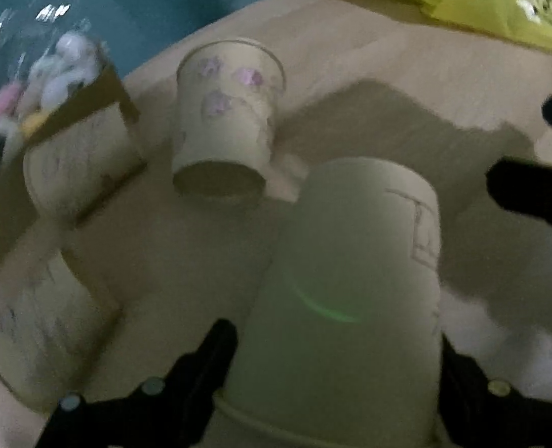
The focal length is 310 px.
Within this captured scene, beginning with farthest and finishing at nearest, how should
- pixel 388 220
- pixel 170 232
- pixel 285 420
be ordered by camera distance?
pixel 170 232
pixel 388 220
pixel 285 420

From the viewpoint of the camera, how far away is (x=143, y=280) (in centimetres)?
18.1

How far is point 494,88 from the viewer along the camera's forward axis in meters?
0.188

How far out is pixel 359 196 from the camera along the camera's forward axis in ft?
0.281

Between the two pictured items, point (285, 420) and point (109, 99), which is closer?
point (285, 420)

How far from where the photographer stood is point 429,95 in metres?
0.196

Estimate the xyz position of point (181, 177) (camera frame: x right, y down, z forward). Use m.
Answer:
(-0.051, -0.025, 0.159)

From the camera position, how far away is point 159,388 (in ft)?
0.237

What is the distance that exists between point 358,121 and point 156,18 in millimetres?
290

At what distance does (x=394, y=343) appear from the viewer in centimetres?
6.4

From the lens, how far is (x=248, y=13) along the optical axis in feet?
1.030

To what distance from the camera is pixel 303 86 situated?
0.224 m

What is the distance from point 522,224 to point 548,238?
0.020m

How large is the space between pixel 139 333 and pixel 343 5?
1.196ft

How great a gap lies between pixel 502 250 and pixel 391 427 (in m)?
0.134

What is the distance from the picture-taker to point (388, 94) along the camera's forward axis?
7.98 inches

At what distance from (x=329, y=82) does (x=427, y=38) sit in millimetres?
117

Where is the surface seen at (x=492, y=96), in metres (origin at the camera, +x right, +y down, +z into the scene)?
(0.163, -0.105, 0.184)

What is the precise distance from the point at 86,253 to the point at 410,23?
353 mm

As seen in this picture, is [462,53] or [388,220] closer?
[388,220]

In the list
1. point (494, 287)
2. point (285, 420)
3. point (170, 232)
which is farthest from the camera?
point (170, 232)

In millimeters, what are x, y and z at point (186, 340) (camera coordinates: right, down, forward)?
(-51, 62, 158)

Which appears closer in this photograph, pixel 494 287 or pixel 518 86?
pixel 494 287
